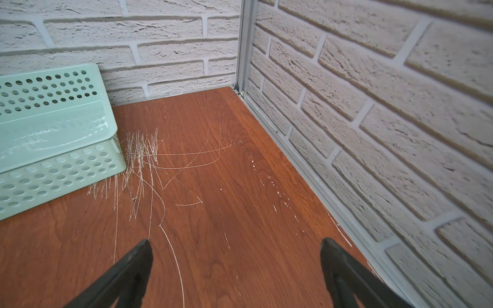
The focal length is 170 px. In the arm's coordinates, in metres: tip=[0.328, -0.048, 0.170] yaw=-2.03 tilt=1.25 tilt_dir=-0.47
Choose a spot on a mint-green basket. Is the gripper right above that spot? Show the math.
Mint-green basket: pixel (60, 152)
Where the gripper would land: (233, 298)
Gap right in the image ≈ -0.231 m
Gap up in the image ≈ 0.124 m
Image right, in the arm's axes = (cos(yaw), sin(yaw)) = (cos(-2.03), sin(-2.03)) = (-0.443, -0.896)
Image up, in the arm's axes = (-sin(yaw), cos(yaw)) = (0.896, -0.443)
Move = gap right × image right + gap up × image up = -0.231 × (-0.443, -0.896) + 0.124 × (0.896, -0.443) = (0.213, 0.152) m
New position = tip + move = (0.328, -0.048) + (0.213, 0.152) = (0.541, 0.104) m
Distance to move = √(0.213² + 0.152²) = 0.262 m
Lined up (within 0.02 m)? 0.262 ≥ 0.02, so no
